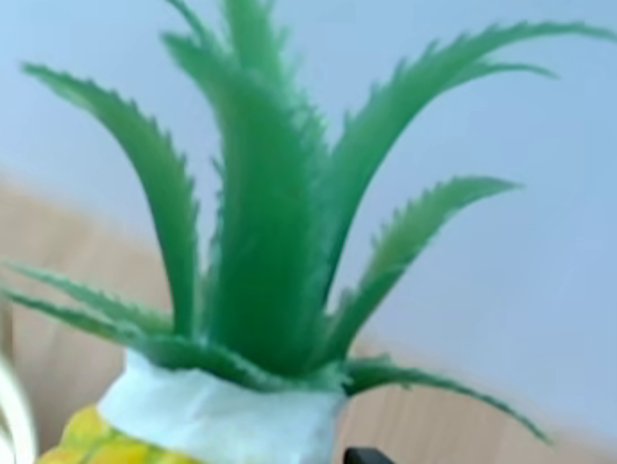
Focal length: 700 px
camera to pixel (544, 240) distance pls The camera is 31cm from pixel (544, 240).
Camera-to-pixel (576, 341) range? I'd say 35cm.
Check the photo: how much farther is pixel (31, 205) than pixel (598, 192)? Close to 17cm.
Judging from the image, how far is pixel (587, 276) from pixel (576, 341)? About 5cm.
Report the depth value at pixel (587, 276). 32cm, roughly.
